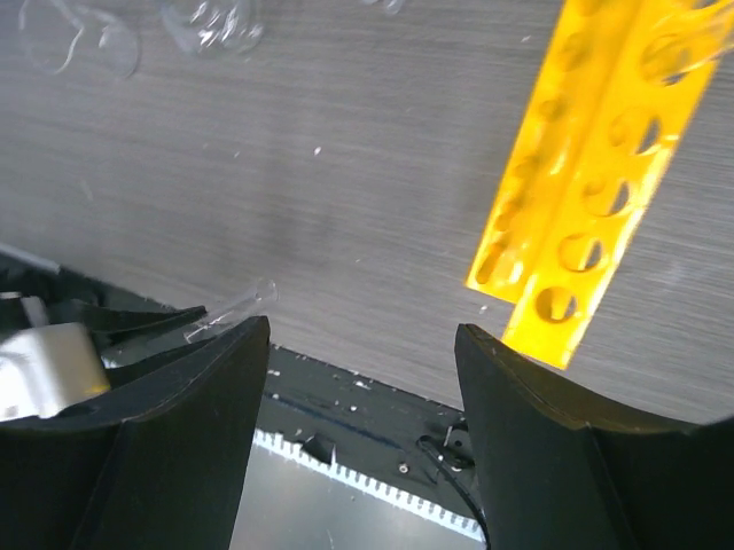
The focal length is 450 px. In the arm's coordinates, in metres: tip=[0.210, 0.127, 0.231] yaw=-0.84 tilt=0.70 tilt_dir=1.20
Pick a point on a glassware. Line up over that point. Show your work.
Glassware: pixel (208, 28)
Going straight down, the gripper lands at: (465, 231)
Gap right in the image ≈ -0.222 m
Gap up in the image ≈ 0.159 m
Image right, in the arm's axes = (cos(yaw), sin(yaw)) = (cos(-0.84), sin(-0.84)) = (0.667, -0.745)
Image up, in the arm's axes = (-sin(yaw), cos(yaw)) = (0.745, 0.667)
Move = gap right × image right + gap up × image up = -0.222 × (0.667, -0.745) + 0.159 × (0.745, 0.667) = (-0.030, 0.271) m
Goal = tip + move = (0.210, 0.127) + (-0.030, 0.271) = (0.180, 0.398) m
Length of the move = √((-0.030)² + 0.271²) = 0.273 m
Lined up to begin with (within 0.02 m)? 0.273 ≥ 0.02, so no
